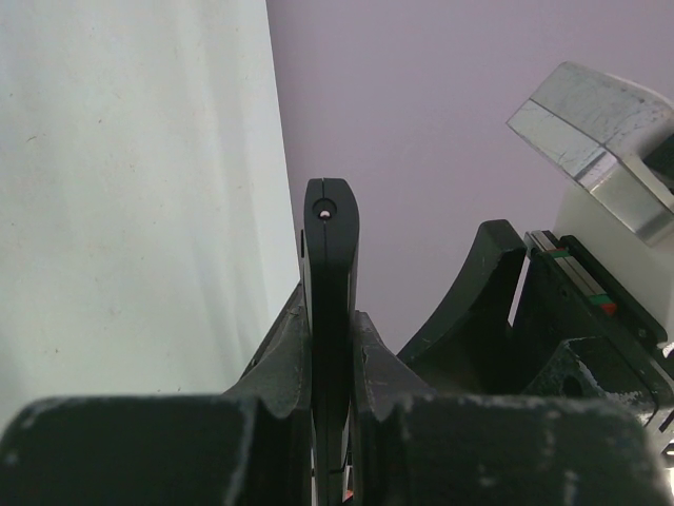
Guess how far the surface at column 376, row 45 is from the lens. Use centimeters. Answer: Approximately 61.6 cm.
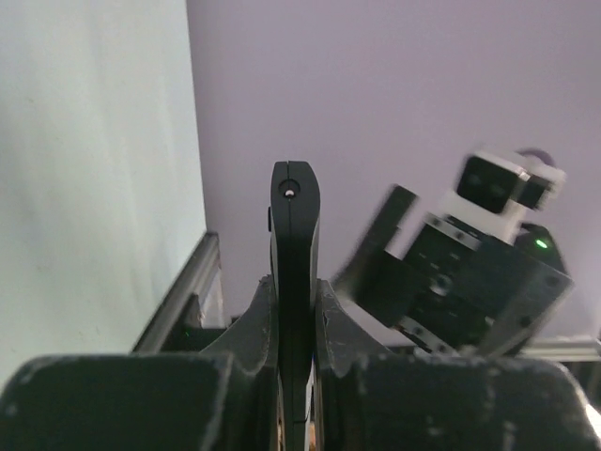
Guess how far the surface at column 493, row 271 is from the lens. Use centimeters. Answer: Approximately 26.2 cm.
